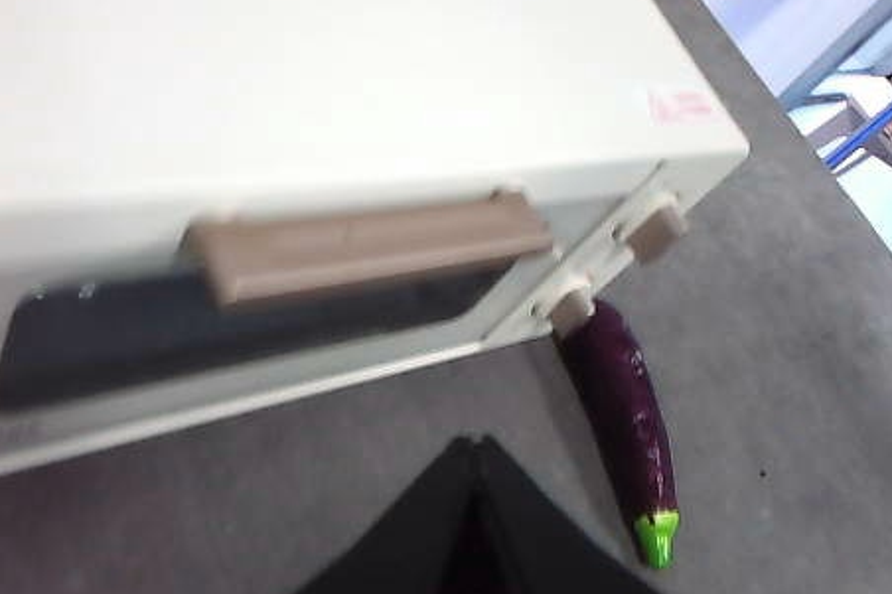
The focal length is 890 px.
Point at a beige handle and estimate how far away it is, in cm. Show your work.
Pixel: (328, 253)
Opposite edges: (365, 214), (371, 283)
Span in pixels = sqrt((371 - 365)^2 + (283 - 214)^2) = 69 px
Real span: about 2.4 cm
Depth = focal length * real span / span in pixels = 890 * 2.4 / 69 = 31.0 cm
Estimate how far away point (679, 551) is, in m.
0.542
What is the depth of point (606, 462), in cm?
54.3
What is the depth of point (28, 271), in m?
0.251
